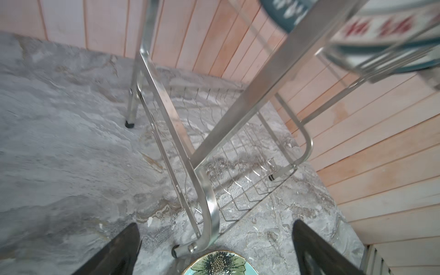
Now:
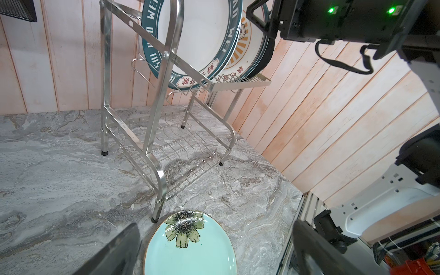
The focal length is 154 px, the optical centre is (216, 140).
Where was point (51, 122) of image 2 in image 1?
[71, 62]
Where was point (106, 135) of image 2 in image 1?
[136, 99]
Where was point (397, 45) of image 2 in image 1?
moved
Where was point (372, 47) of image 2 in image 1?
moved
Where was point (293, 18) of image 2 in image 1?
moved
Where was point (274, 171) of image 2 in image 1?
[332, 203]
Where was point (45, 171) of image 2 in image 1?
[41, 133]
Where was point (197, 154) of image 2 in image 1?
[244, 155]
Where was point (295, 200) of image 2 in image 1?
[356, 256]
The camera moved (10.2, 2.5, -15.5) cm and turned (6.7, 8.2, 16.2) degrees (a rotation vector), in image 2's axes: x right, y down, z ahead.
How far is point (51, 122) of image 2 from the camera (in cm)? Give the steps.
Same point in image 1: (71, 62)
Lens distortion: small
Without the rotation = (71, 62) rotated by (-6.7, -8.2, -16.2) degrees = (13, 123)
Shift in x = 13 - 51 = -38 px
Pixels from centre = 13 - 216 = -203 px
Depth = (focal length * move right - pixels from centre * move ahead) / shift = (154 * 10.2 - (-203) * (-15.5)) / (-38) = (1570.8 - 3146.5) / (-38) = -1575.7 / (-38) = 41.5 cm
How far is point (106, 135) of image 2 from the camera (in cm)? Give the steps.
Same point in image 1: (136, 99)
Lens distortion: small
Without the rotation = (136, 99) rotated by (-6.7, -8.2, -16.2) degrees = (101, 143)
Shift in y = 143 - 135 = 8 px, too small to triangulate
Depth ≈ 39.0 cm
